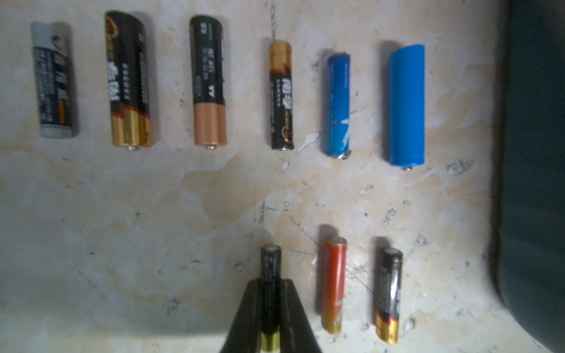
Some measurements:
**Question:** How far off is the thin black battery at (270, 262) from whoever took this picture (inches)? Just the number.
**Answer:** 3.5

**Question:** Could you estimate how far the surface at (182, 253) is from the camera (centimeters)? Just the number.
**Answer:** 9.7

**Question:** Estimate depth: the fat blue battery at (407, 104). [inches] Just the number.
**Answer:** 3.4

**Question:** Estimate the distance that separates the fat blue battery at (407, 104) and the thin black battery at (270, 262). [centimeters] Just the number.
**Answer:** 8.9

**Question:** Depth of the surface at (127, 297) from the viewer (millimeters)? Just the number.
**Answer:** 97

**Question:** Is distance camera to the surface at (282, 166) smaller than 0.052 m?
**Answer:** No.

